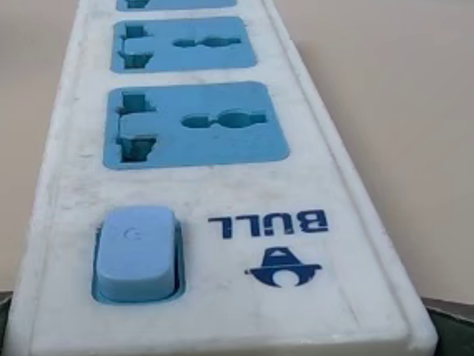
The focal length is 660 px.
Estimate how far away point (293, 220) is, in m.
0.099
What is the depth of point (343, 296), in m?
0.085
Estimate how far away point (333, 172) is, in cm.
10.9
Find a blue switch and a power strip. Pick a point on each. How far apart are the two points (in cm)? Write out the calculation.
Blue switch: at (137, 257), depth ≈ 8.8 cm
Power strip: at (218, 301), depth ≈ 8.6 cm
Difference across the image ≈ 1.2 cm
Depth difference = 8.8 − 8.6 = 0.2 cm
Total distance = √(difference across the image² + depth difference²) = √(1.2² + 0.2²) = 1.2 cm
